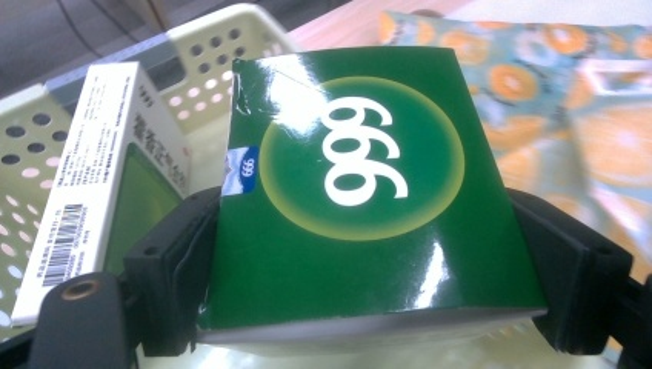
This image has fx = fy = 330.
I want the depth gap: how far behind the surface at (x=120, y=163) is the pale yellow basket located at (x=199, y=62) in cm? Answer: About 7.6 cm.
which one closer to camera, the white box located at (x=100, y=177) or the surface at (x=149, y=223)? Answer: I'd say the white box located at (x=100, y=177).
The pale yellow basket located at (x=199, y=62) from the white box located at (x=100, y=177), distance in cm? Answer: Best guess: 12.0 cm.
